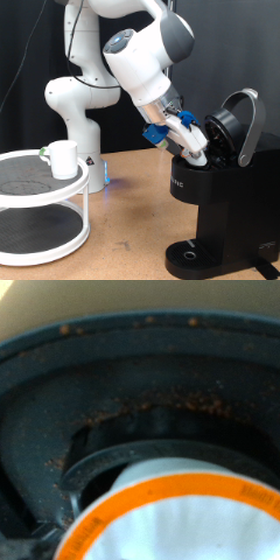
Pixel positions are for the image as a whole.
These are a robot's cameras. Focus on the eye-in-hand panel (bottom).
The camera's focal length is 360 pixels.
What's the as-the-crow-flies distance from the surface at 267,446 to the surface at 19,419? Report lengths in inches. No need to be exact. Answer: Close to 2 inches.
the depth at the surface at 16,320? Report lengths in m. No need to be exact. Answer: Depth: 0.06 metres.
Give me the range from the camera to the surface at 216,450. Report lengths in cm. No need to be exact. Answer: It's 7 centimetres away.
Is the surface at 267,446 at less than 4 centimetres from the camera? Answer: No.
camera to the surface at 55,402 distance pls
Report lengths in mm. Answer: It's 78 millimetres away.
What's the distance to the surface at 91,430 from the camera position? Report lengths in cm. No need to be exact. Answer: I'd estimate 8 centimetres.
